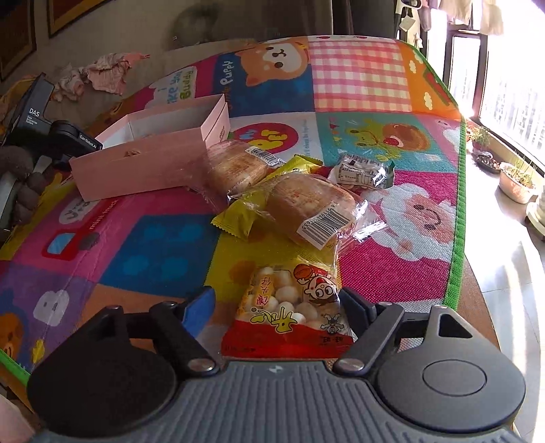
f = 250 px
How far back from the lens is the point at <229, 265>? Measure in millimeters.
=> Approximately 190 millimeters.
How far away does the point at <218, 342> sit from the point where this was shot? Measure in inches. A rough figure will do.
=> The point at <218, 342> sits about 5 inches away.
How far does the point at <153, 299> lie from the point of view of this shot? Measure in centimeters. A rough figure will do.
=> Its depth is about 17 centimeters.
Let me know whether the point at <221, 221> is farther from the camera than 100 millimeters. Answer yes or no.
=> Yes
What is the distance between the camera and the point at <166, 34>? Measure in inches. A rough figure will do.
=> It's about 38 inches away.
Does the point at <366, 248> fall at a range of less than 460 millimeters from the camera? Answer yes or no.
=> Yes
